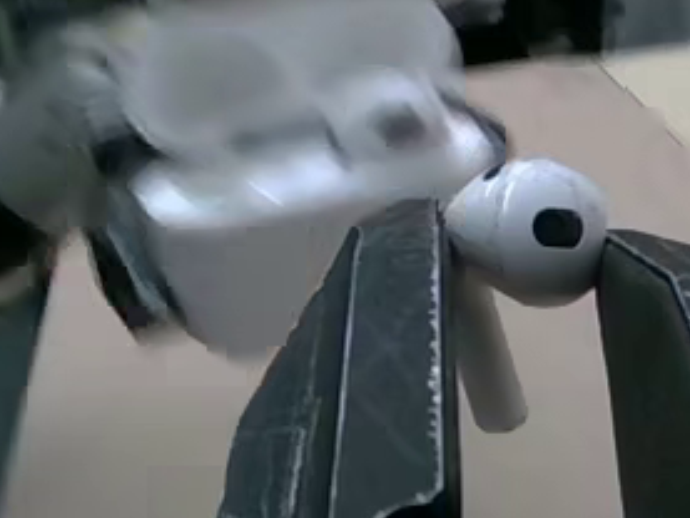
Input: Estimate the camera's range to pixel 673,180.
Output: 54.9 cm.
Input: dist the earbuds seen at 524,227 to pixel 668,145?
Output: 53.2 cm.
Input: The earbuds seen at 524,227 farther than pixel 394,429 by?
Output: 3.0 cm.
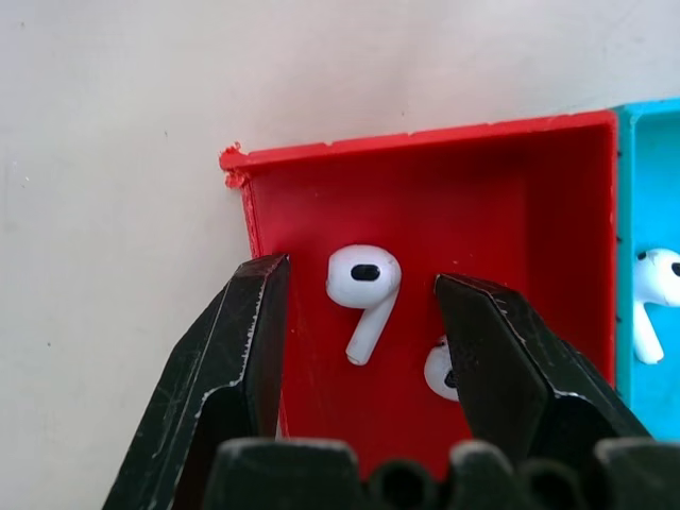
Input: Estimate the camera's range to pixel 92,148.
Output: 11.1 cm.
Input: dist the earbud seen at 655,286 to the red tray seen at 510,203?
Output: 4.2 cm.
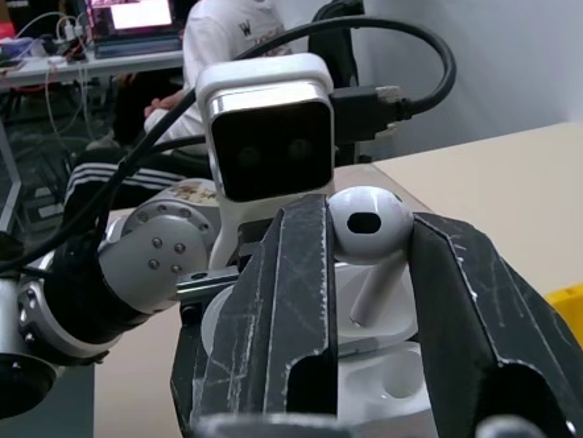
Input: Estimate the camera's range to the earbuds seen at 369,231.
Output: 9.6 cm.
Input: dist pixel 173,236 to the earbuds seen at 369,231?
Output: 18.4 cm.
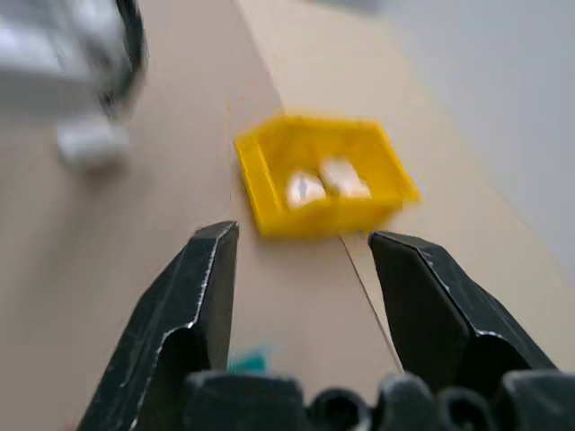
Input: Estimate the camera's range to the yellow bin seen at 318,185.
Output: 39.5 cm.
Input: dist the yellow bin seen at 318,185 to pixel 283,185?
Output: 3.9 cm.
